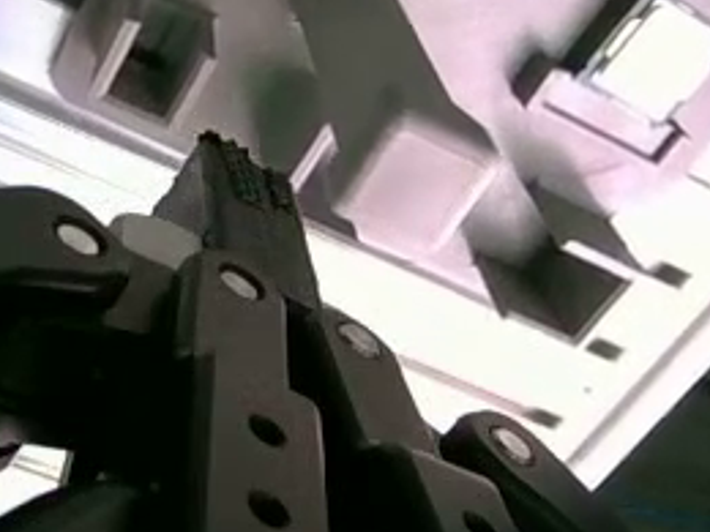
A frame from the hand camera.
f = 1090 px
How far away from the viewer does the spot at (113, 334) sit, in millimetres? 114mm
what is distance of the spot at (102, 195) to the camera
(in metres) 0.392m
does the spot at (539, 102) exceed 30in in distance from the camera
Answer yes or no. no
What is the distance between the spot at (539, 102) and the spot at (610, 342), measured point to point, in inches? 5.1in
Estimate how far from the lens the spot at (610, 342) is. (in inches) 18.3in
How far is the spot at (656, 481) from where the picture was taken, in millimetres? 1697mm
